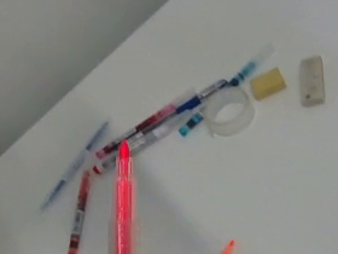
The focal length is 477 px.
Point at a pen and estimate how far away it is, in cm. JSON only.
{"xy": [124, 214], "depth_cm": 14.5}
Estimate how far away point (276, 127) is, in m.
0.471
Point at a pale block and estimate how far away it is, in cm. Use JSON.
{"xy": [311, 78], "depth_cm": 46.5}
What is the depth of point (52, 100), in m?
0.787
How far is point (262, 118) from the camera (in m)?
0.485
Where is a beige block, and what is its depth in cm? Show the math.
Location: (268, 85)
Endpoints: (252, 91), (283, 76)
Span in the image = sqrt((283 - 252)^2 + (91 - 76)^2) = 34 px
Actual span ≈ 3.3 cm
Distance from the camera = focal length * actual span / span in the image = 477 * 3.3 / 34 = 46.3 cm
